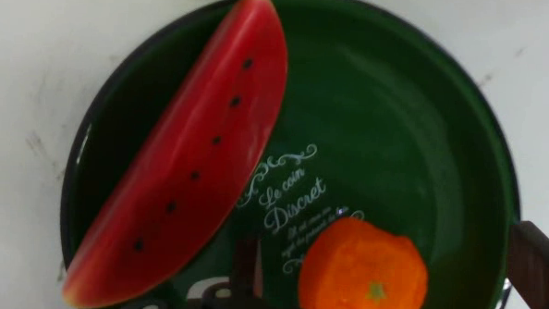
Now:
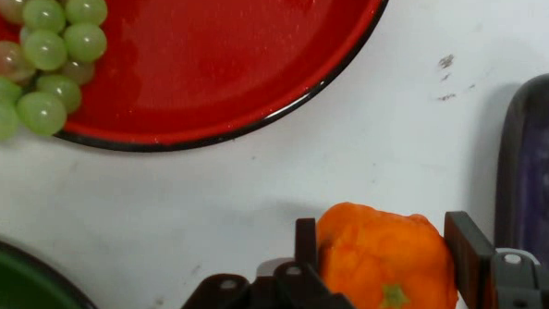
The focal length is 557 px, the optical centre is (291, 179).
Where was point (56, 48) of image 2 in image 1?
out of view
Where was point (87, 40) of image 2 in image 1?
out of view
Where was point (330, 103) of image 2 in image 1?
out of view
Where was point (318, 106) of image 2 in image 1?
out of view
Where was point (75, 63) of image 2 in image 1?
out of view
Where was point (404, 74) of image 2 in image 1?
out of view
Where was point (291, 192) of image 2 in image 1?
out of view
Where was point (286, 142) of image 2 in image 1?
out of view
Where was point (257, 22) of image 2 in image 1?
out of view
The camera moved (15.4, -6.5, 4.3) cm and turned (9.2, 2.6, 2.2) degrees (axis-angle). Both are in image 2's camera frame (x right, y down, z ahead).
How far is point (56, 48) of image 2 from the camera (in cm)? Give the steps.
Same point in image 1: out of view, so can't triangulate
Depth: about 25.3 cm
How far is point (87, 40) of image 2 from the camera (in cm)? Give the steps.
Same point in image 1: out of view, so can't triangulate
Depth: about 25.8 cm
